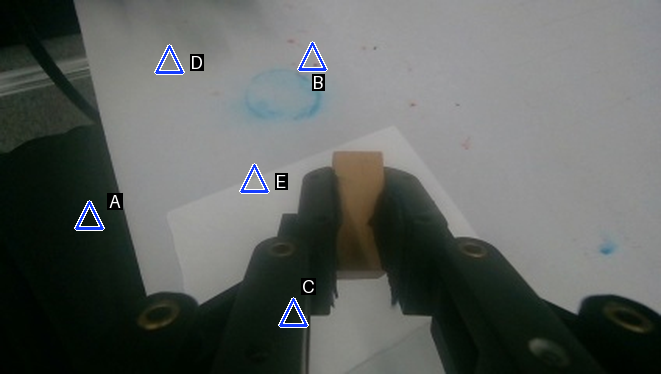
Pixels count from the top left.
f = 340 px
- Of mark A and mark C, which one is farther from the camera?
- That would be mark A.
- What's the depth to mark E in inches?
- Mark E sits about 7.4 inches away.
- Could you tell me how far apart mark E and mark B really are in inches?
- It's about 4.2 inches.
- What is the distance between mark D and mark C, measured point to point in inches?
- About 8.8 inches, straight-line.
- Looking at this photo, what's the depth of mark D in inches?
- I'd estimate 8.9 inches.
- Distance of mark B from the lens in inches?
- 9.4 inches from the camera.
